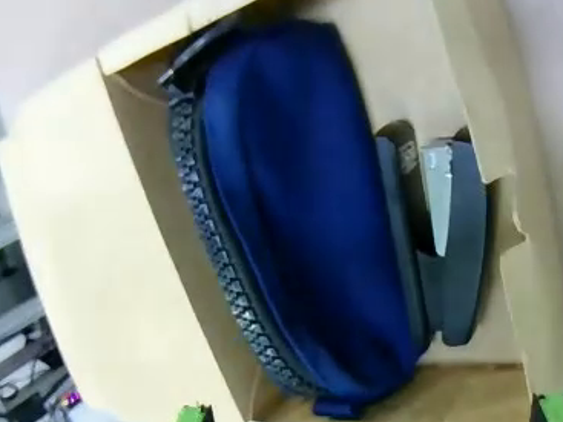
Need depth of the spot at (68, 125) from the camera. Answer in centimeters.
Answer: Its depth is about 29.4 centimeters.
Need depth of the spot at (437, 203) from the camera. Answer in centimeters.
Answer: Its depth is about 25.6 centimeters.
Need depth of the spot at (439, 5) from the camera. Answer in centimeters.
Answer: Its depth is about 17.7 centimeters.
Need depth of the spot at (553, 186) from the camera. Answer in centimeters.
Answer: Its depth is about 24.4 centimeters.
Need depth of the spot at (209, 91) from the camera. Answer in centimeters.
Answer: Its depth is about 24.1 centimeters.
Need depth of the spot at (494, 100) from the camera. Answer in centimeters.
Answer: Its depth is about 19.0 centimeters.
